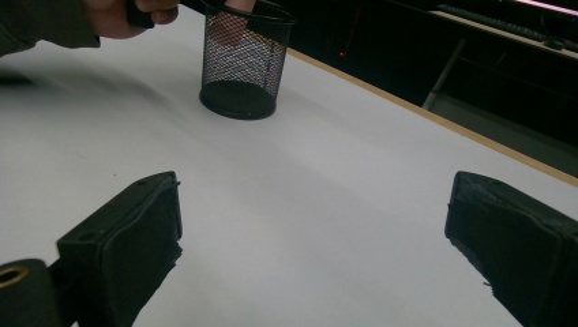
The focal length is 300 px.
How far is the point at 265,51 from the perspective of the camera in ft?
0.876

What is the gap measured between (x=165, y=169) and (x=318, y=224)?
0.117 metres

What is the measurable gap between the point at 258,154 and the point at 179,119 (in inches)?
3.29

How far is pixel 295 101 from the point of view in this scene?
0.366 metres

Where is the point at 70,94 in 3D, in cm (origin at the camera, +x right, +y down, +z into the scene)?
(-19.7, -6.2, 26.5)

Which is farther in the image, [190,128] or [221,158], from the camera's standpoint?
[190,128]

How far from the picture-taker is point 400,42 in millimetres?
1555

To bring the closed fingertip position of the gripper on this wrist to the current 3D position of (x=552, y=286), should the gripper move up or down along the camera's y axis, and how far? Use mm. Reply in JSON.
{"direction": "down", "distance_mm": 18}

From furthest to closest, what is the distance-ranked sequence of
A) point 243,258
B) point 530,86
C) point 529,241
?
1. point 530,86
2. point 243,258
3. point 529,241

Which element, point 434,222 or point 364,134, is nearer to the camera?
point 434,222

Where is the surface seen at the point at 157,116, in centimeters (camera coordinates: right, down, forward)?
(-12.0, -4.3, 27.0)

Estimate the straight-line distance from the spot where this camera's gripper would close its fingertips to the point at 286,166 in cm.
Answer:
14.1

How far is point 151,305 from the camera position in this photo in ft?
0.455

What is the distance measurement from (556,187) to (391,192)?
0.781 feet

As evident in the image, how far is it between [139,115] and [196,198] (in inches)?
4.60

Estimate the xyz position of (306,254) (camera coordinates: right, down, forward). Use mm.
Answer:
(11, 56, 183)

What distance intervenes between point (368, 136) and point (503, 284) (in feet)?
0.895

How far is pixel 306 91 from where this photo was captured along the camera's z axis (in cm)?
39.8

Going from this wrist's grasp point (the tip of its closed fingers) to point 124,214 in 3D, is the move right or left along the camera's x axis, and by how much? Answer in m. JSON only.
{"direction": "left", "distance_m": 0.044}

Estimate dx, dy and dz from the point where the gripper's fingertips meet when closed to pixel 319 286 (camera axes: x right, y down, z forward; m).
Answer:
(0.009, 0.063, 0.054)

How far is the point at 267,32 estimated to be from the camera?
258mm

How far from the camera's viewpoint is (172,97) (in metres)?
0.303

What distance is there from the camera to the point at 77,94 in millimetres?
268

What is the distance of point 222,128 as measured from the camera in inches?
10.95

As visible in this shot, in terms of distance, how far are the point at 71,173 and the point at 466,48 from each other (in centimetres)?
170.8

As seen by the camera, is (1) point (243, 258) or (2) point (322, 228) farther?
(2) point (322, 228)

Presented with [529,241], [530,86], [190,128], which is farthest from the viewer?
[530,86]
